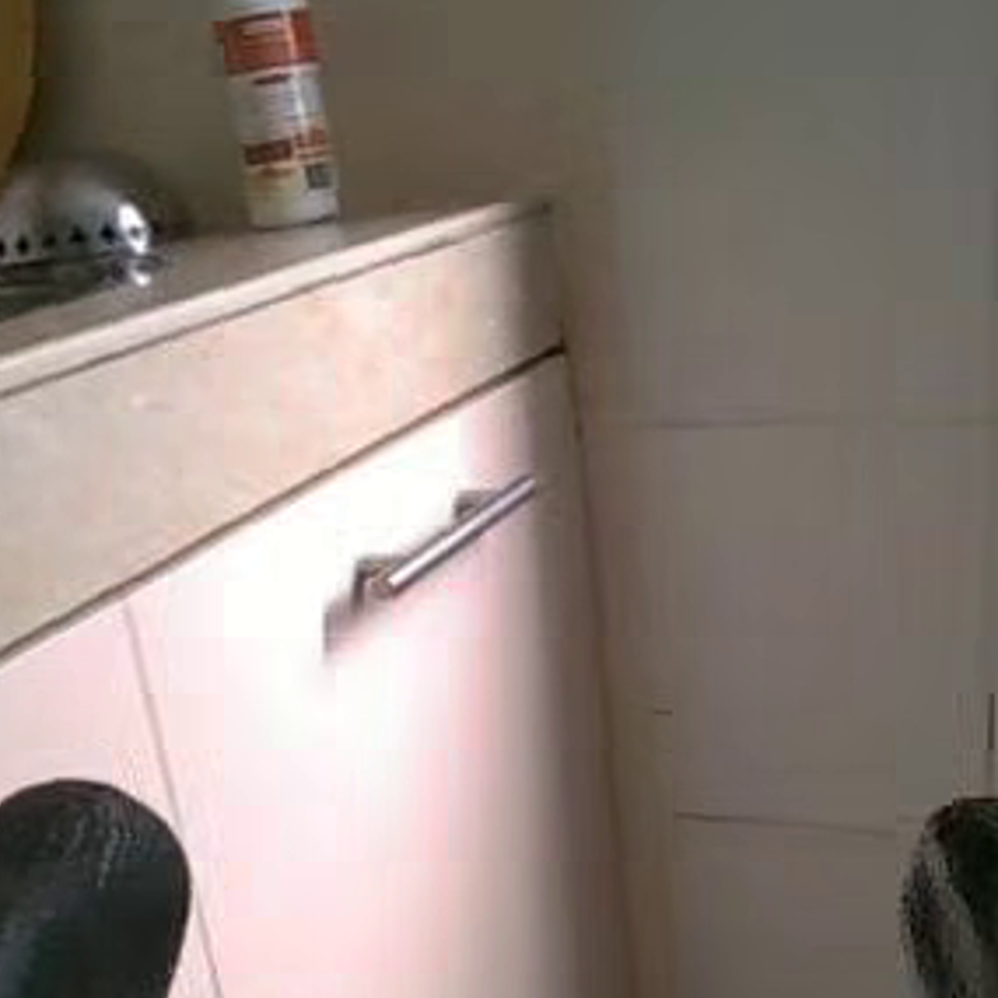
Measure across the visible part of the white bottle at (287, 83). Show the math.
Real span ≈ 4.8 cm
Endpoints: (227, 94), (321, 78)
Apparent span = √((321 − 227)² + (94 − 78)²) = 95 px
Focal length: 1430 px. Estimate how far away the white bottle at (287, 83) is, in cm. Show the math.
Depth = focal length × real span / apparent span = 1430 × 4.8 / 95 = 72.3 cm
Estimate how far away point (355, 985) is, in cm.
59.9
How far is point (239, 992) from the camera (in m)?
0.530
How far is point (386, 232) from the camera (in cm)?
59.7
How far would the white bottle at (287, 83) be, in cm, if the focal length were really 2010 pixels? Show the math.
Depth = focal length × real span / apparent span = 2010 × 4.8 / 95 = 101.6 cm
